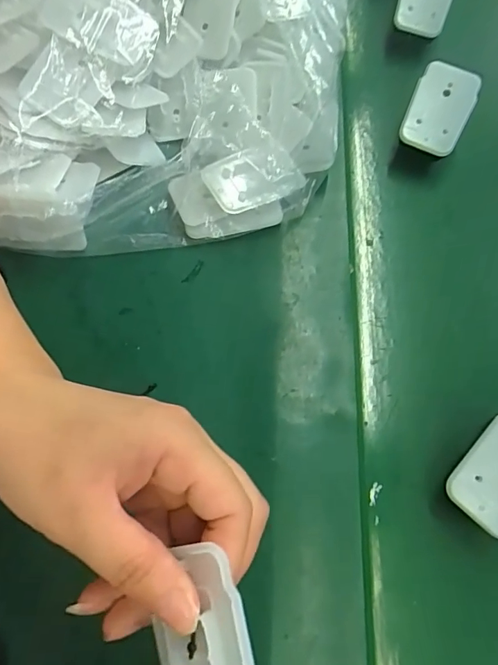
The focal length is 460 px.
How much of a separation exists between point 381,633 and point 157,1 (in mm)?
422

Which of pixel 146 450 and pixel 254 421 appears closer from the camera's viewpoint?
pixel 146 450

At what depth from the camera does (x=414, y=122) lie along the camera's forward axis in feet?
1.08

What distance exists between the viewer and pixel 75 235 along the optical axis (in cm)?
29.7

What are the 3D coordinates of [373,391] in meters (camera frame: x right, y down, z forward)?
(0.079, 0.037, 0.290)

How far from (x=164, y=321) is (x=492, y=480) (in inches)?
8.32

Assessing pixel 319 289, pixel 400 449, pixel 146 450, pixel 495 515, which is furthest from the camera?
pixel 319 289

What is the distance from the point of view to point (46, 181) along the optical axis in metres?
0.29

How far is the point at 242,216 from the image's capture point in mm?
310

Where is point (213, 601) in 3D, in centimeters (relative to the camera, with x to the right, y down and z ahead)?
(-1.3, 9.4, 16.1)

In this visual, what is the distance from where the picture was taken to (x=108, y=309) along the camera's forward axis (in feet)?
0.98

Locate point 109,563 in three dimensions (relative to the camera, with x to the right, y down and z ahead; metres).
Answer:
(-0.047, 0.078, 0.154)

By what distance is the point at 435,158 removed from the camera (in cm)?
35.0

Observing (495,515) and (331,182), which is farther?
(331,182)

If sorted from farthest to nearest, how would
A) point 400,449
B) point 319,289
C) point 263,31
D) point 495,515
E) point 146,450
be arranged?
1. point 263,31
2. point 319,289
3. point 400,449
4. point 495,515
5. point 146,450

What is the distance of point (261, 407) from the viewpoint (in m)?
0.28

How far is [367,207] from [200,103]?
0.14 meters

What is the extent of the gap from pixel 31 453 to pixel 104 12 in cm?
28.8

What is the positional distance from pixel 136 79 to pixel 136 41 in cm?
2.3

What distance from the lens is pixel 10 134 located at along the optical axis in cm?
29.0

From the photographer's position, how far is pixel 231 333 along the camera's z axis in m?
0.30

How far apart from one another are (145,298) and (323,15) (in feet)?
0.85

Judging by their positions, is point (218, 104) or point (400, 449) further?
point (218, 104)
